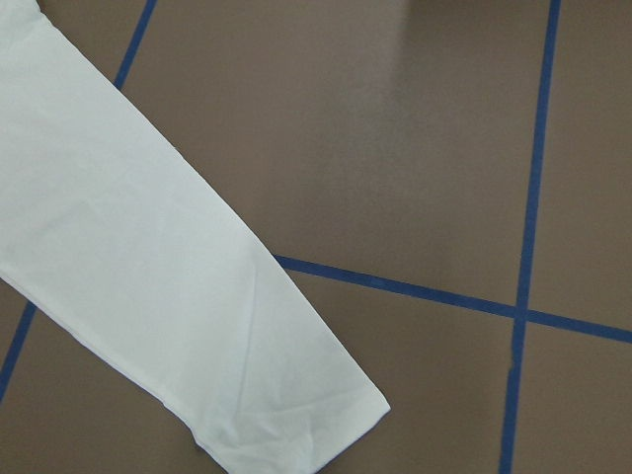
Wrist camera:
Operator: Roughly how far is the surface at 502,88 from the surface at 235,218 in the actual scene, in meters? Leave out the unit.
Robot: 0.278
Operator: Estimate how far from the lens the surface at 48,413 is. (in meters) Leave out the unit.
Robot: 0.359
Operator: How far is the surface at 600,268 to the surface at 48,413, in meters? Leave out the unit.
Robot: 0.465
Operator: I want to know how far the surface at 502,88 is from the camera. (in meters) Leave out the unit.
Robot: 0.431
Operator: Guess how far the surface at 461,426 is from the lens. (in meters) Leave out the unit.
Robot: 0.353
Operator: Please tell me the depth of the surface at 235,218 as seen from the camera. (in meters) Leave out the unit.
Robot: 0.401
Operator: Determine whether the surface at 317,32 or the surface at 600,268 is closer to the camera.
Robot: surface at 600,268
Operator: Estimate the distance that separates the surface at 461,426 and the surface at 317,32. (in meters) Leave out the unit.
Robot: 0.379
